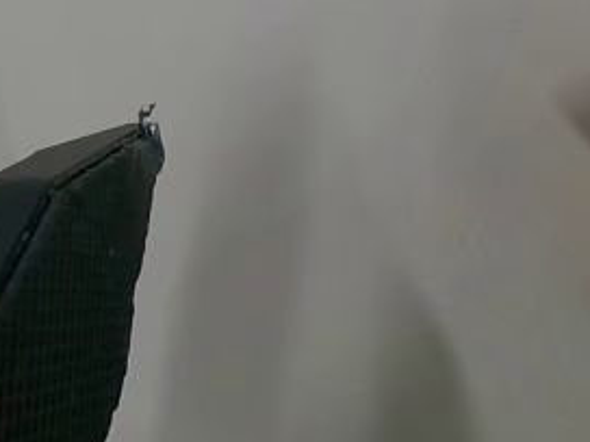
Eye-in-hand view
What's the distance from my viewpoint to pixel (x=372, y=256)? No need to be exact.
It's roughly 16 centimetres from the lens.
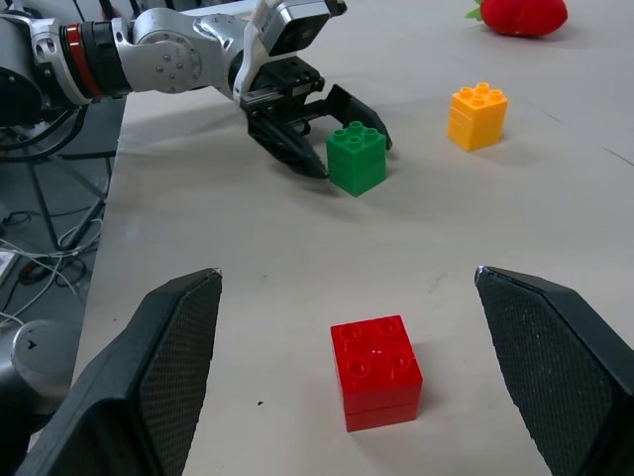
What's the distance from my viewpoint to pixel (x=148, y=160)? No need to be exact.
It's roughly 35 centimetres from the lens.
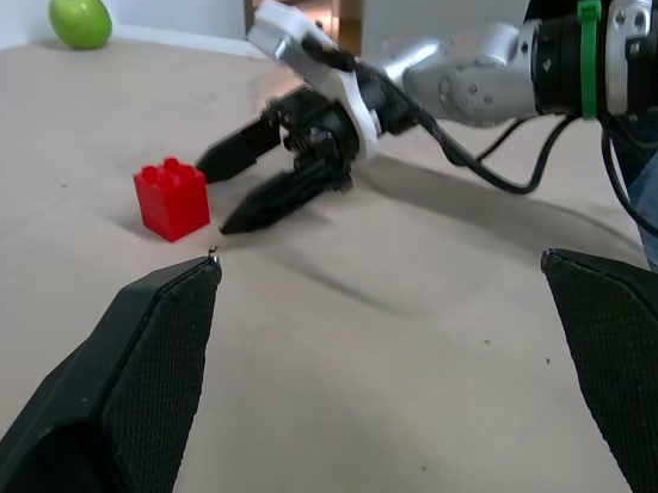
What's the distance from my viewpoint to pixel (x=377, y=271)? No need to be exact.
It's roughly 28 centimetres from the lens.
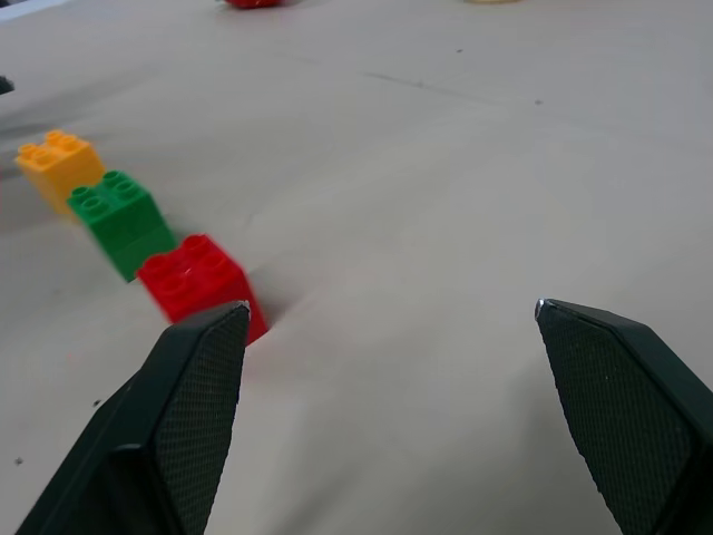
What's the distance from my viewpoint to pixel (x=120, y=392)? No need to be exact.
It's roughly 6 centimetres from the lens.
